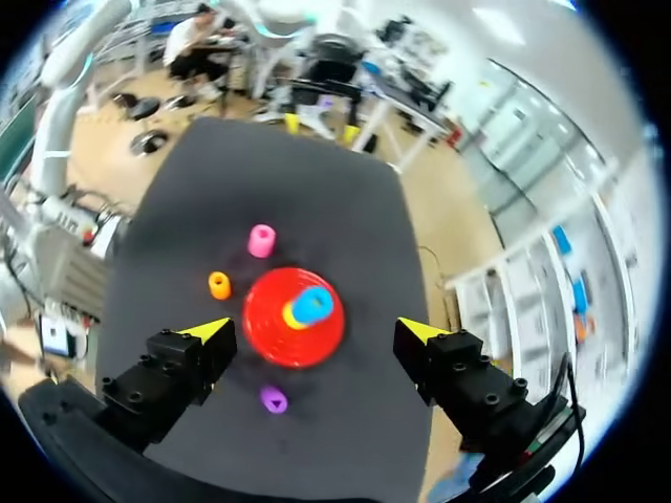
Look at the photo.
Work out how far the surface at (469,212) is from the camera's viewpoint. Use centimetres. A rough figure will do. Reply in plain English.
Approximately 218 centimetres.
Estimate the distance from the camera to the surface at (290,402). Use centimetres. A rough figure will do. Reply in plain English.
I'd estimate 29 centimetres.
Report the depth difference of the surface at (245,71) with respect to the surface at (219,227). Use centimetres. A rough figure will do. Reply in plain English.
127 centimetres more distance.
Is the surface at (418,213) more than 72 centimetres from where the picture was taken? (yes/no)
yes
Please report the distance between the lens and the surface at (438,358). Use centimetres. A rough figure will do. Reply in plain English.
Around 6 centimetres.
What is the distance between the surface at (245,71) and the surface at (219,227), measured point to point in centimetres? A rough figure will do. Reply in plain English.
225 centimetres or so.
If I drew a straight line from the surface at (290,402) to the surface at (418,213), how long would it be in centimetres? A rough figure will do. Reply in plain English.
About 181 centimetres apart.
